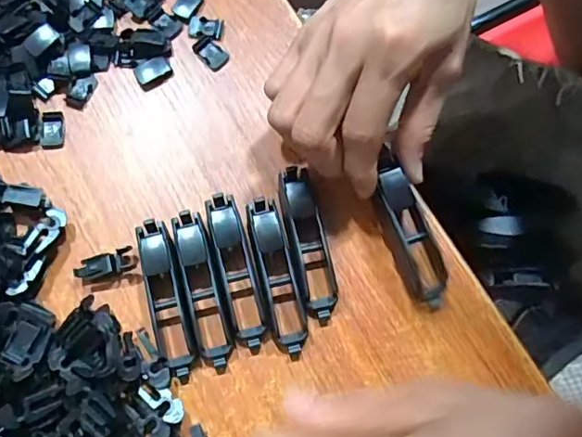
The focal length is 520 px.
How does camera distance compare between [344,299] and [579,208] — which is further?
[579,208]

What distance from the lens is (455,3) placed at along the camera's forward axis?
226 mm

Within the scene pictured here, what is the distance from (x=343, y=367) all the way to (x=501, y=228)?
25.1cm

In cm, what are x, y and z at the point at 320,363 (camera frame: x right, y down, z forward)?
(1.3, 6.9, 25.6)

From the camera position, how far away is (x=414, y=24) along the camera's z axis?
21.3 cm

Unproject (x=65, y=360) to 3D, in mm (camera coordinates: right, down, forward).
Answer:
(-103, 64, 230)

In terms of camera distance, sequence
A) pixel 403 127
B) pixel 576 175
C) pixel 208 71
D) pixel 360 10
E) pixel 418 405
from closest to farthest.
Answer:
pixel 418 405 → pixel 360 10 → pixel 403 127 → pixel 208 71 → pixel 576 175

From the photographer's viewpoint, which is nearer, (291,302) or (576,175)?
(291,302)

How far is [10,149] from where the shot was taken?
27.4 cm

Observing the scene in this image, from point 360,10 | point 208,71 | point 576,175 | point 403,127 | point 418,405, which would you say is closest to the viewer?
point 418,405

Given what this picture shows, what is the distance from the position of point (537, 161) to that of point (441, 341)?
245 millimetres

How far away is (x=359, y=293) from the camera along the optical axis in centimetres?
26.7

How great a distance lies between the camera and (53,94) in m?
0.28

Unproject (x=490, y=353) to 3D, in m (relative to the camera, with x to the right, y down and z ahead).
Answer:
(0.094, 0.065, 0.264)

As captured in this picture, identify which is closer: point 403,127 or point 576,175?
point 403,127

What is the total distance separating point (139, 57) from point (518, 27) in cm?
42.9

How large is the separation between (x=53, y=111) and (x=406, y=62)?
0.624 ft

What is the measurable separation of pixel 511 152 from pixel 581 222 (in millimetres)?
76

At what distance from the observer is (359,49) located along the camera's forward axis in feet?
0.70

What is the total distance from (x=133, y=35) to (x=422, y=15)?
16.1cm

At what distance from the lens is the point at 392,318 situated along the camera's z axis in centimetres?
26.5

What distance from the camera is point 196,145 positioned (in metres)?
0.29

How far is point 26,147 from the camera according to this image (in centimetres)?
27.5
